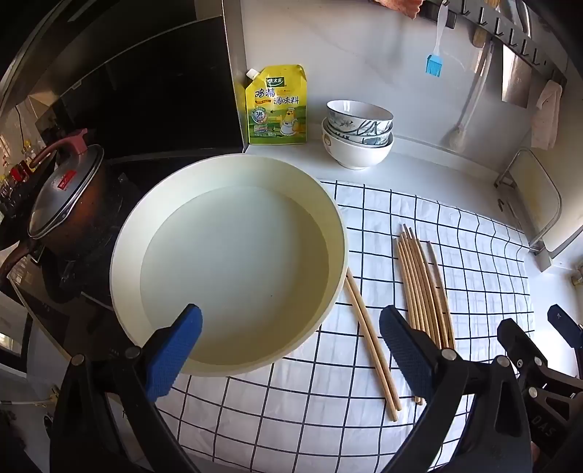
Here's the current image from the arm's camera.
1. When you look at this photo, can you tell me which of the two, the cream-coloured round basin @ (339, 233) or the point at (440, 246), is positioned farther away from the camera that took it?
The farther one is the point at (440, 246).
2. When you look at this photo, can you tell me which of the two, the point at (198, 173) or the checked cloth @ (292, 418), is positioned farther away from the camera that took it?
The farther one is the point at (198, 173).
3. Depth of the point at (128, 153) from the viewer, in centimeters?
The depth is 45.2 centimeters.
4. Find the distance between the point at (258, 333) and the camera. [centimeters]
22.7 centimeters.
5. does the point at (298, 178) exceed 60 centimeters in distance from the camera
No.
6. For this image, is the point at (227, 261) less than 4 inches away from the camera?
No.
